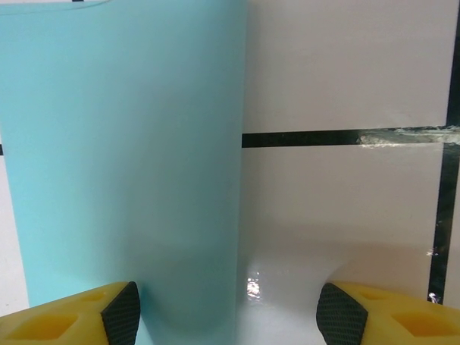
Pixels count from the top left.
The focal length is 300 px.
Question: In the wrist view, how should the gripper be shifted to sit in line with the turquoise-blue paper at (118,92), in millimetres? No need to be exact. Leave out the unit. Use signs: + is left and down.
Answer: 34, -57

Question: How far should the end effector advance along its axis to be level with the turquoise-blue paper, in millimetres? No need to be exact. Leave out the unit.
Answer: 23

